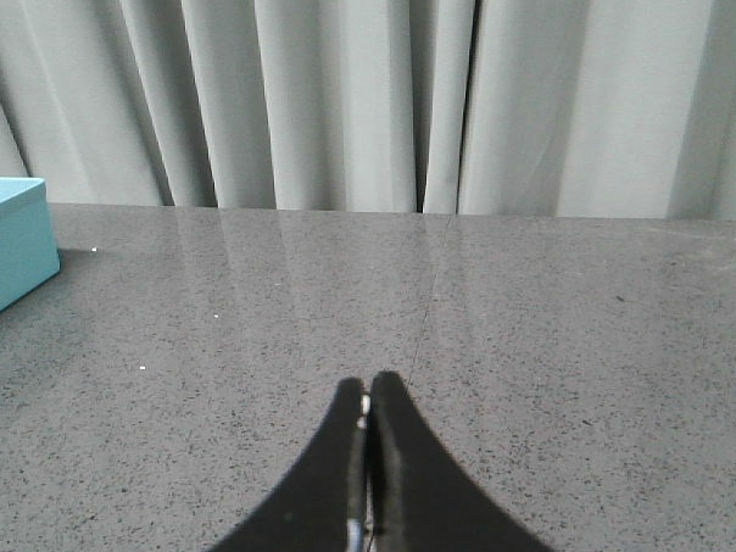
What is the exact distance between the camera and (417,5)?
644 mm

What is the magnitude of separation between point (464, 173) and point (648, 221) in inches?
8.37

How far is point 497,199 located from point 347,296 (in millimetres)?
252

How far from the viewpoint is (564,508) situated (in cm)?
34.7

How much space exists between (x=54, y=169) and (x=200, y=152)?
8.50 inches

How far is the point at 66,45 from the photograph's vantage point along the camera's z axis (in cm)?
72.8

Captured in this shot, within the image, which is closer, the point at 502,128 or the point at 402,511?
the point at 402,511

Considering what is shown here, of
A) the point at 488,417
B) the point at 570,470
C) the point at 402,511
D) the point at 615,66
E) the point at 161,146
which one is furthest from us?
the point at 161,146

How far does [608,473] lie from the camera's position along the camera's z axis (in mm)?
367

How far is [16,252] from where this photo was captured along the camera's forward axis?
1.927ft

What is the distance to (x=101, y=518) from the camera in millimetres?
360

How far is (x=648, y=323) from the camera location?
50.4cm

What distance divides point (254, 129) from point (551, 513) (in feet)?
1.975

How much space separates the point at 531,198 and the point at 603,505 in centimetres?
44.7

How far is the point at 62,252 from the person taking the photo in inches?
27.65

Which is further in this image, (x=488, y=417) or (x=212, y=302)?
(x=212, y=302)

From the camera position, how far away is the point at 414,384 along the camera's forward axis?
0.452 metres

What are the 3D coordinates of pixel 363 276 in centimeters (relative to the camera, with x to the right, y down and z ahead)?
(-0.4, 0.0, 60.7)

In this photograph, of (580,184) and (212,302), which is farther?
(580,184)

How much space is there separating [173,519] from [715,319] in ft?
1.438

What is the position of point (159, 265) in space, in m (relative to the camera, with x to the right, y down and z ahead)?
(-0.229, -0.012, 0.658)

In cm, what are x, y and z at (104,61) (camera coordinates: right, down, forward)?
(-32.7, -26.6, 74.1)

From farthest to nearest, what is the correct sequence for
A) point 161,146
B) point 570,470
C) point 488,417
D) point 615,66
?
point 161,146 → point 615,66 → point 488,417 → point 570,470
